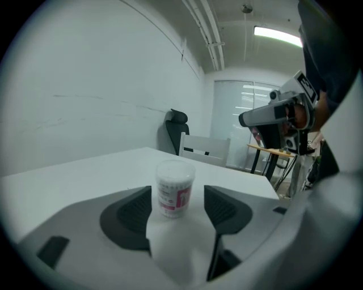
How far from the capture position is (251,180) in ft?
0.657

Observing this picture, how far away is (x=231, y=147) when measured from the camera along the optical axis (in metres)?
2.086

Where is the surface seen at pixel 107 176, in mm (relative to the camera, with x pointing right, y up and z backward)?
(-190, -80, -174)

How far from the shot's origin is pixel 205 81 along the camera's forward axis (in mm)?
2096

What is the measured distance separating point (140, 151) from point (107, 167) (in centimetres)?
19.9

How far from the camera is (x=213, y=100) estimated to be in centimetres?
211.1

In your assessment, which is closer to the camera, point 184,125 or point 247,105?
point 184,125

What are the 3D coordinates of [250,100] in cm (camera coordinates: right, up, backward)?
(175.7, 112.3, -169.4)

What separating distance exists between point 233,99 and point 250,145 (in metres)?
1.322

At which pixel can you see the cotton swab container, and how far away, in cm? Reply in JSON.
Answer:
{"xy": [175, 188], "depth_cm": 9.1}

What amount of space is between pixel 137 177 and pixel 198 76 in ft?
7.636

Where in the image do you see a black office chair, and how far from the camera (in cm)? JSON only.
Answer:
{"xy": [175, 129], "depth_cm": 101.1}

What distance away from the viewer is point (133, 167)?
0.239m

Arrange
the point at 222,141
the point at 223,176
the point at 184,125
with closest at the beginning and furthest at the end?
the point at 223,176, the point at 222,141, the point at 184,125

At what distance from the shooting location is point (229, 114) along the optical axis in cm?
199.7

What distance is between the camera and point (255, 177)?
0.696 feet

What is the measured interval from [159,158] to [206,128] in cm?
218.5

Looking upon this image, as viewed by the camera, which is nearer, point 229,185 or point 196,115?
point 229,185

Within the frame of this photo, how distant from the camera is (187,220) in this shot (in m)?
0.103
